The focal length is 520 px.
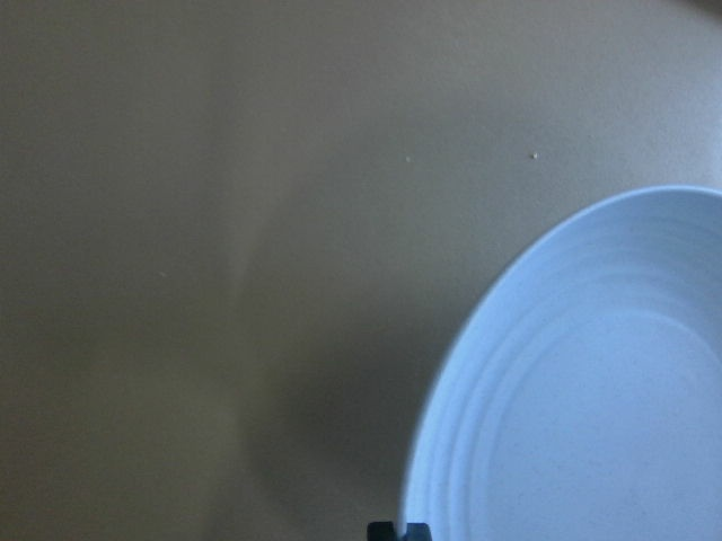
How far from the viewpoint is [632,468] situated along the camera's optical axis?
197 millimetres

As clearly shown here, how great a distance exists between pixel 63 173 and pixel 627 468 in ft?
0.763

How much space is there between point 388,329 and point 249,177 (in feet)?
0.280

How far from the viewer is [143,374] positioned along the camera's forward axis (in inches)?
7.71

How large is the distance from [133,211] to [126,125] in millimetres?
31

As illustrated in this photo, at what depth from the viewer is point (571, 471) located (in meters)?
0.191

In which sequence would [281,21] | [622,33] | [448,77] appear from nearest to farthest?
1. [281,21]
2. [448,77]
3. [622,33]

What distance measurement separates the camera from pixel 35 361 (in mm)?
184

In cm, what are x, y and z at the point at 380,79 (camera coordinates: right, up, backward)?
(0.8, 8.2, -22.0)

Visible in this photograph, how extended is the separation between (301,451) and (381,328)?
6.0 centimetres

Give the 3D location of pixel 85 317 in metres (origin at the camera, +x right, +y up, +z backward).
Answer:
(-0.100, -0.016, -0.189)

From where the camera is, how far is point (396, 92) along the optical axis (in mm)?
223

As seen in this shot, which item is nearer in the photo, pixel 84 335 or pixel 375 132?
pixel 84 335

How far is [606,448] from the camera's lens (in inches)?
7.66

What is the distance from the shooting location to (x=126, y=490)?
0.640 ft

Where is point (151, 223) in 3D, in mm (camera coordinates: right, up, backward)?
(-78, 19, -195)

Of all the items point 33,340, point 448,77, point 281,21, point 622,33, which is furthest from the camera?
point 622,33

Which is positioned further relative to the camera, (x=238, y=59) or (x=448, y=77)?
(x=448, y=77)

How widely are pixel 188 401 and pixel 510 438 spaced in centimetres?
12.0

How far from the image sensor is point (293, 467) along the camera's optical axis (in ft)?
0.703

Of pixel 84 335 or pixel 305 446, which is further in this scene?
pixel 305 446

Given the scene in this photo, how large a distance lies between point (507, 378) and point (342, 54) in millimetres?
143

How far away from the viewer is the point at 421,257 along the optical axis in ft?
0.752
